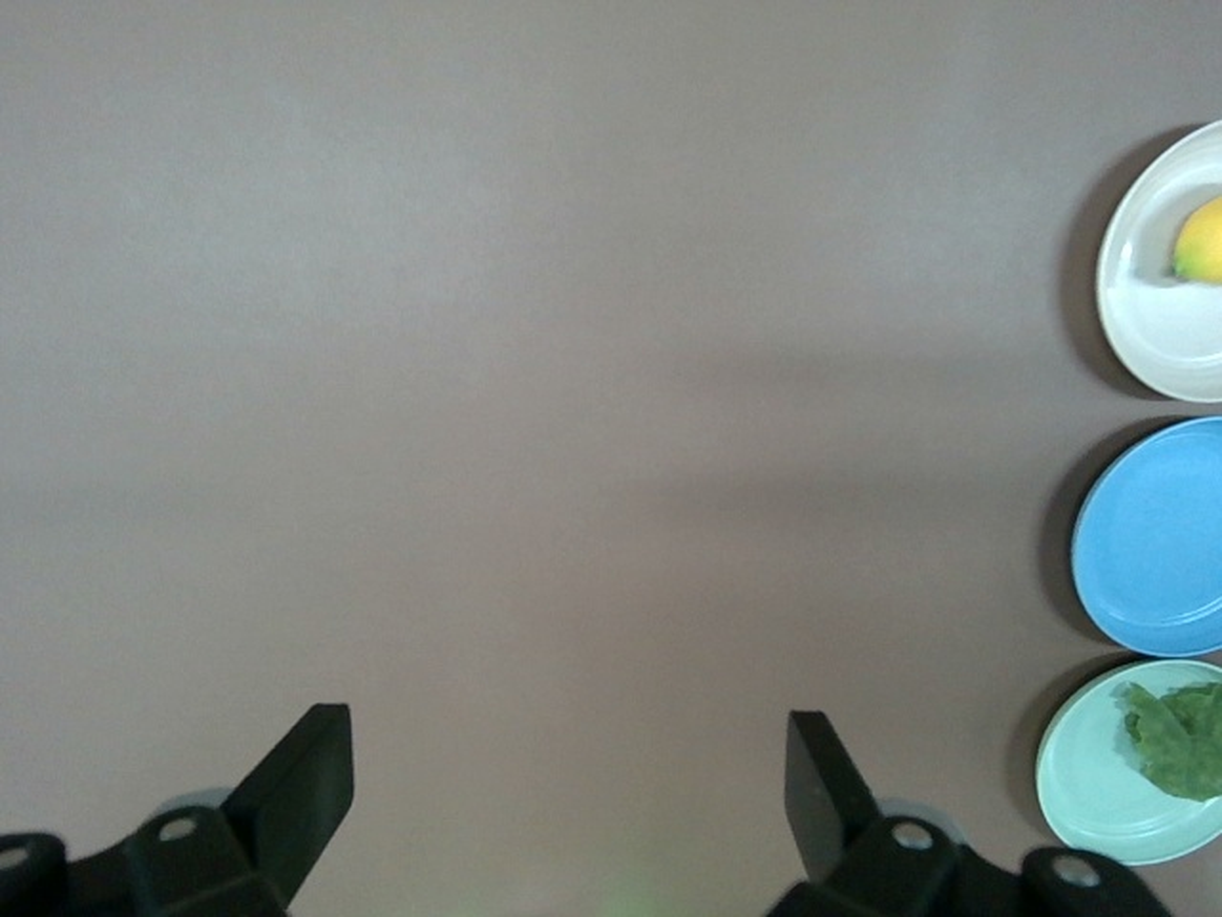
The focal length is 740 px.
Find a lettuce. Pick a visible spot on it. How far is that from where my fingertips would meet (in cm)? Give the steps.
Where the fingertips would meet: pixel (570, 746), depth ≈ 16.4 cm
Lettuce: pixel (1173, 726), depth ≈ 61.5 cm
Ahead = object depth - fingertip depth = 61.5 - 16.4 = 45.1 cm
Right of the fingertips ≈ 47.7 cm
Down from the fingertips ≈ 15.6 cm
Distance = √(ahead² + right² + down²) = √(45.1² + 47.7² + 15.6²) = 67.5 cm
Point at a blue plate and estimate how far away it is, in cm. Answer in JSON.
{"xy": [1148, 533], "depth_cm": 58.4}
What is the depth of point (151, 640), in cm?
58.3
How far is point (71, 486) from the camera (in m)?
0.552
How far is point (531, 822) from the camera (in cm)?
63.4
